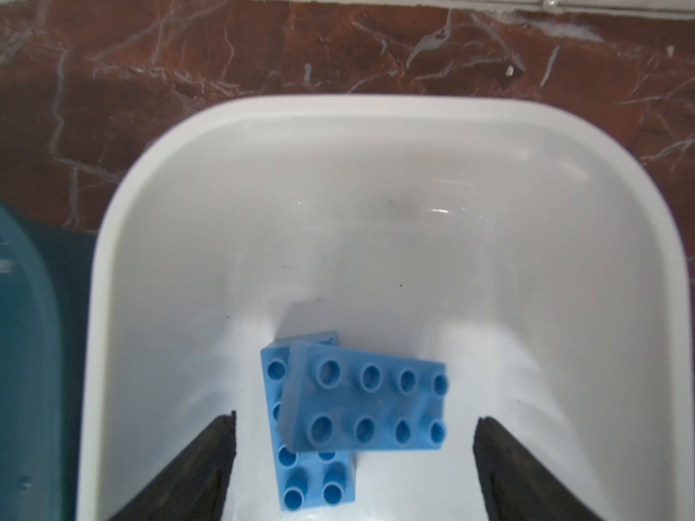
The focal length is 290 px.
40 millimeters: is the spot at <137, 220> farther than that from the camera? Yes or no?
Yes
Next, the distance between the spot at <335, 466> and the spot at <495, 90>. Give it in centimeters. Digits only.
18.0
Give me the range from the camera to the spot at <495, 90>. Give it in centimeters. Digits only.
14.7
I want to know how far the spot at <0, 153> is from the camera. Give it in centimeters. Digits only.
15.3
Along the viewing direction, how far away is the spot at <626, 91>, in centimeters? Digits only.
14.7
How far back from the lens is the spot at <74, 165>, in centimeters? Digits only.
15.2
